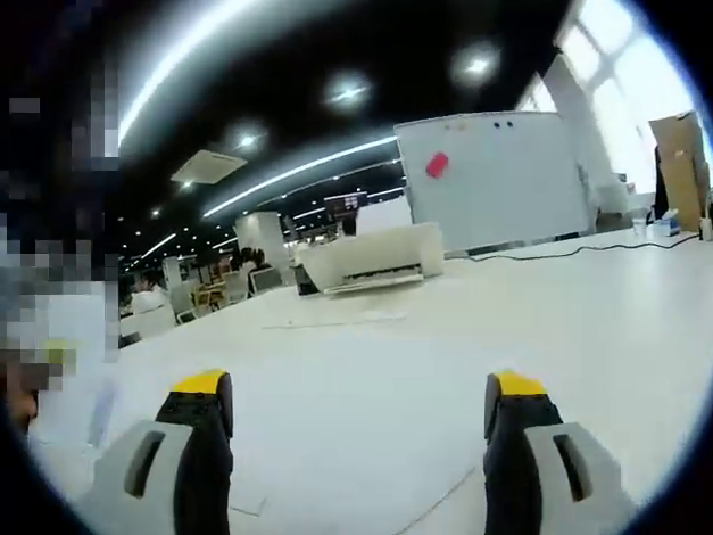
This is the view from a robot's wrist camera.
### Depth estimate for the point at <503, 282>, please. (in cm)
40.9 cm.

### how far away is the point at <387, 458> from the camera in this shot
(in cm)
10.9 cm.

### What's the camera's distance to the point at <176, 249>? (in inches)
188.2 in.

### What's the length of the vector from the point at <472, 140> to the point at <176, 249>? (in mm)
6381 mm.

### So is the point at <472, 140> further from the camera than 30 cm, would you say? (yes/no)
Yes.

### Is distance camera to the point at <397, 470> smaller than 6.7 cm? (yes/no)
No.

